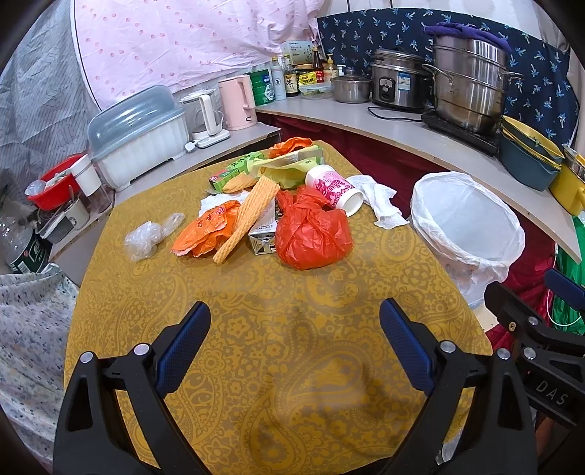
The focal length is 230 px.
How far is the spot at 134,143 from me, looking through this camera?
Estimated at 584 mm.
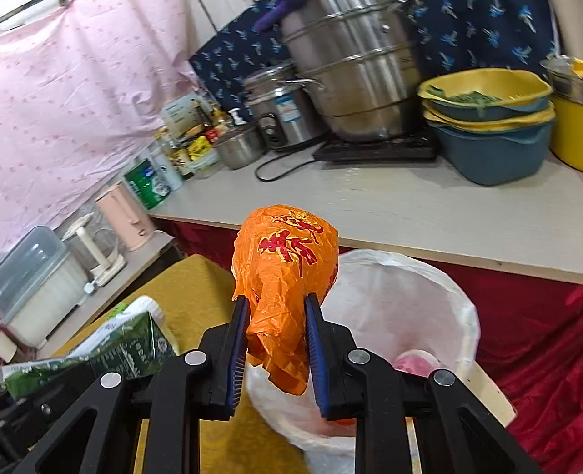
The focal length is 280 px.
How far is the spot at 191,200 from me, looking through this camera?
Estimated at 876 mm.
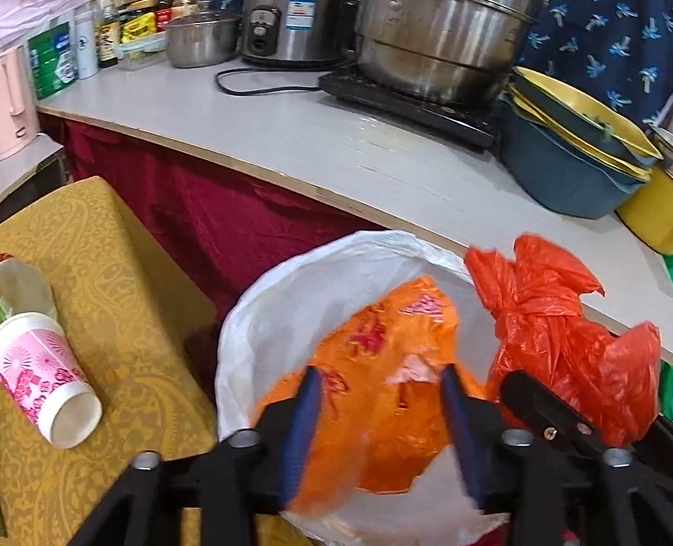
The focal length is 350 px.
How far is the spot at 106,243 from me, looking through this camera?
Estimated at 296 mm.
